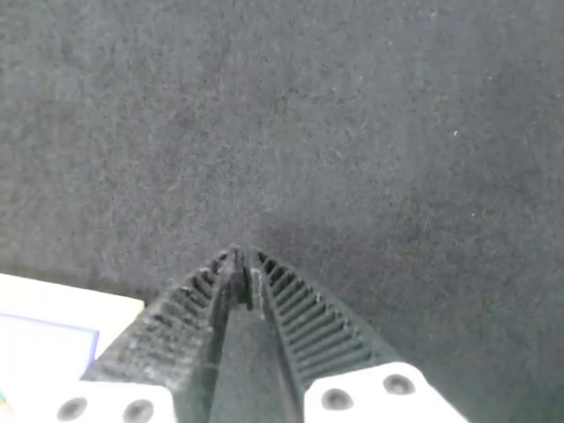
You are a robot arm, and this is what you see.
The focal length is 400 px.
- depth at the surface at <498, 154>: 15.1 centimetres
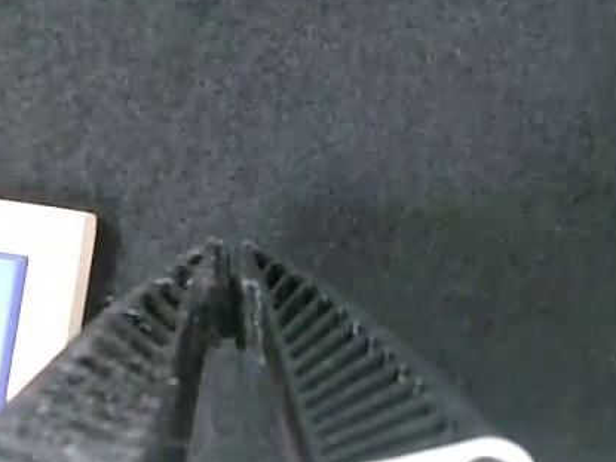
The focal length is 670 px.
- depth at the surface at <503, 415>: 14.9 centimetres
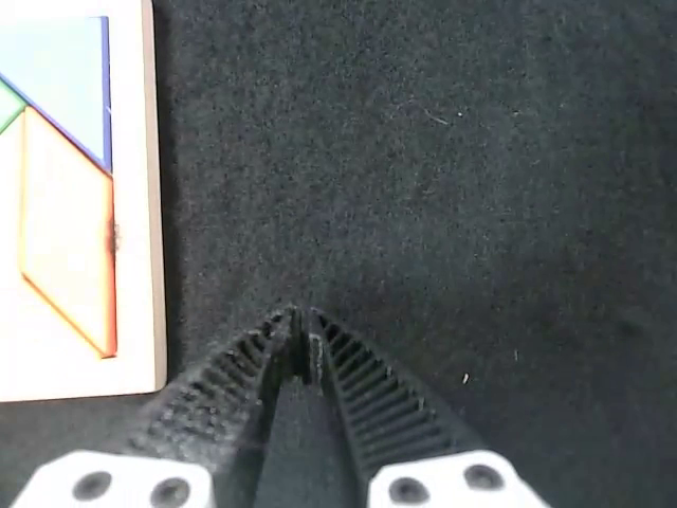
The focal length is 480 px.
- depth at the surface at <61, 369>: 13.5 centimetres
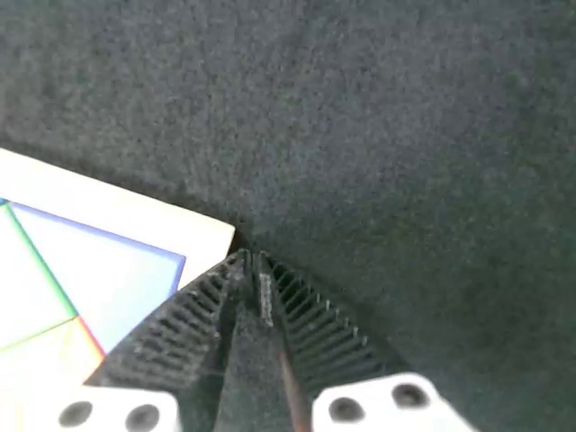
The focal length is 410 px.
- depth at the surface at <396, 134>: 11.4 centimetres
